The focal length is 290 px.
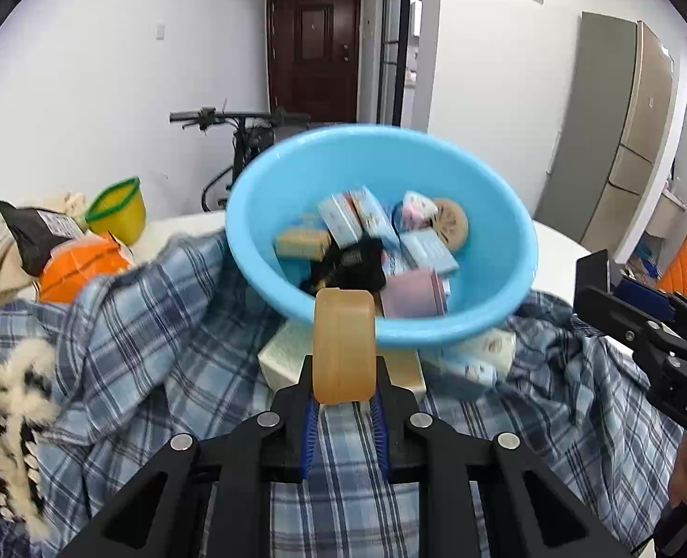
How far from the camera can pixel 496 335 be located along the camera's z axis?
25.9 centimetres

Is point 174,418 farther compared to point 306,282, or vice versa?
point 306,282

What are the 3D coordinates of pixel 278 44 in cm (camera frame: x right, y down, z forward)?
(-85.0, -307.8, 279.0)

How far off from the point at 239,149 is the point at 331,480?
0.969 meters

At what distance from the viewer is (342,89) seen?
10.983ft

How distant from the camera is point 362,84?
10.397 feet

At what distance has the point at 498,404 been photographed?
0.763 ft

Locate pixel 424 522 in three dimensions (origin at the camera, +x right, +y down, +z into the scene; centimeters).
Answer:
(1.7, 4.9, 4.1)

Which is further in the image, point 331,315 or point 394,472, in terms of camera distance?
point 331,315

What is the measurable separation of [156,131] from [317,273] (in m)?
1.131

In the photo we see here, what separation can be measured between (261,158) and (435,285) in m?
0.228

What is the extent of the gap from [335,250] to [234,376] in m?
0.163

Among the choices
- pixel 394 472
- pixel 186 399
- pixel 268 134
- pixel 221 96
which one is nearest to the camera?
pixel 394 472

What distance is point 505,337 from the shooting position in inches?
10.02

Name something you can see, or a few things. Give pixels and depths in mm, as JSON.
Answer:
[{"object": "blue plaid cloth", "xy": [147, 330], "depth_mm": 178}]

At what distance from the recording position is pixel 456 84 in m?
1.176

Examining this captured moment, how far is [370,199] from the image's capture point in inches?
12.84

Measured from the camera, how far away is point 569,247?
17.98 inches
